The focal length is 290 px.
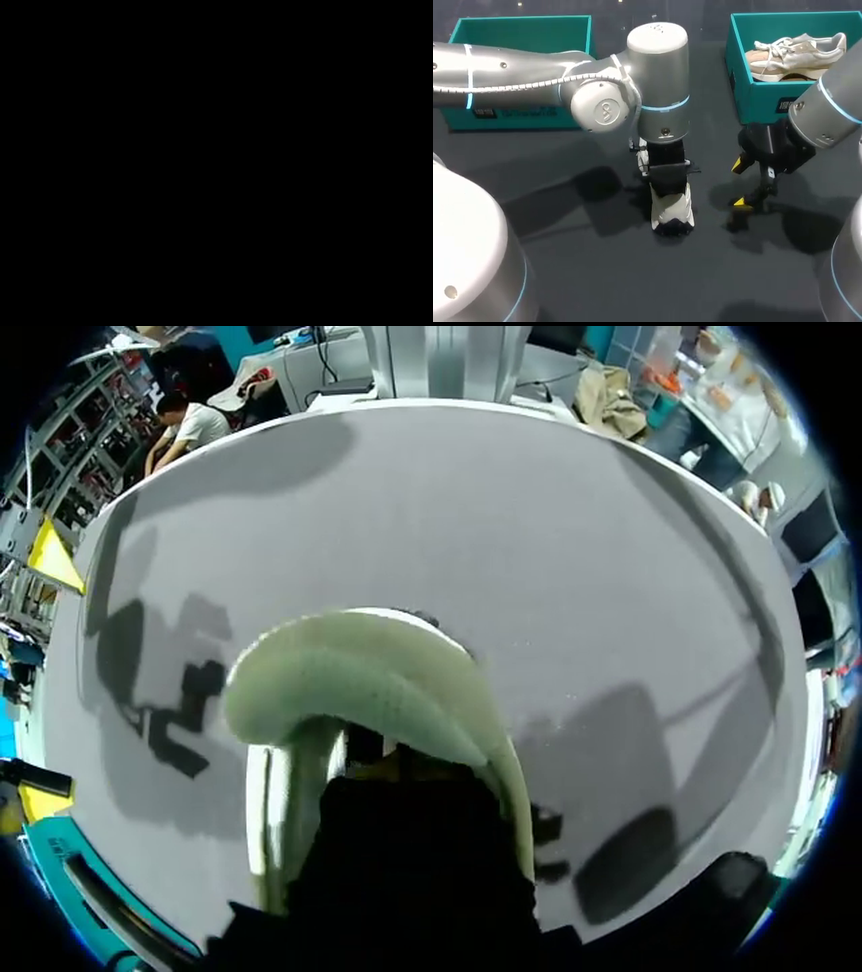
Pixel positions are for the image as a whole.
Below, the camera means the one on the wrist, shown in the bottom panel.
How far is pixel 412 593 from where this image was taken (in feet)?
0.55

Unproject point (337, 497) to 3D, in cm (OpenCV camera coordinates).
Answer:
(-6.5, -11.7, 19.2)

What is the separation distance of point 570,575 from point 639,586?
2.64 inches

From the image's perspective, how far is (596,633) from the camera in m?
0.16

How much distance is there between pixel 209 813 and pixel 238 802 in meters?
0.03

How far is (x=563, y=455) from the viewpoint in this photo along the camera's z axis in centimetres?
20.7

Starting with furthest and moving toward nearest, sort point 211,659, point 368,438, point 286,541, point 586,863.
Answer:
1. point 368,438
2. point 286,541
3. point 211,659
4. point 586,863

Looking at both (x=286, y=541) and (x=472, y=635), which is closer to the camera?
(x=472, y=635)

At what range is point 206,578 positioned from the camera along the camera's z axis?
178 millimetres

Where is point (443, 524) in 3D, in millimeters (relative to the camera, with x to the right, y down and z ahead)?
(15, -84, 181)

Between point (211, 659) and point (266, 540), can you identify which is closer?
point (211, 659)

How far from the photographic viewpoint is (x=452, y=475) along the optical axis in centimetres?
19.5

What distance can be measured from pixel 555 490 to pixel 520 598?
4.53 inches

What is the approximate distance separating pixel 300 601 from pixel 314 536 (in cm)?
5.1

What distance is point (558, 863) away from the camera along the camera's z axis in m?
0.12

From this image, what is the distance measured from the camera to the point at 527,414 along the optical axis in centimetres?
23.1

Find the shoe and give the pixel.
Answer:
(364, 670)

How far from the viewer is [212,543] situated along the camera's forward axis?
0.19 m
